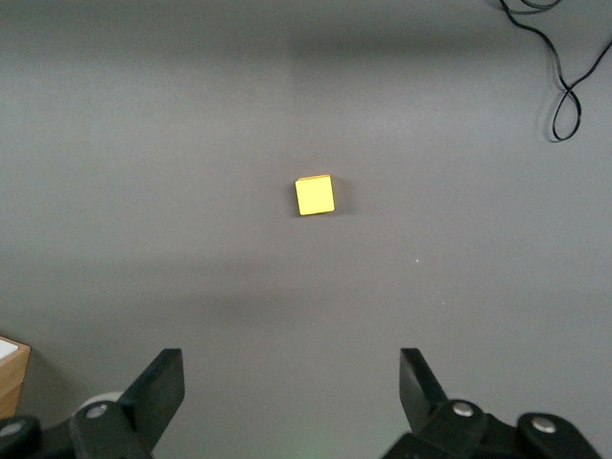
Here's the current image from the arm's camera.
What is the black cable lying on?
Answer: The black cable is lying on the plain grey surface.
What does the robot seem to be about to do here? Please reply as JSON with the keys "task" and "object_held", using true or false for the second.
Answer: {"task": "possibly reaching for the small yellow block", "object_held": false}
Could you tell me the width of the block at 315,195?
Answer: Just about 0.058 m.
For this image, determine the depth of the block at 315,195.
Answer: 0.535 m.
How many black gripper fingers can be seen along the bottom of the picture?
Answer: Two gripper fingers
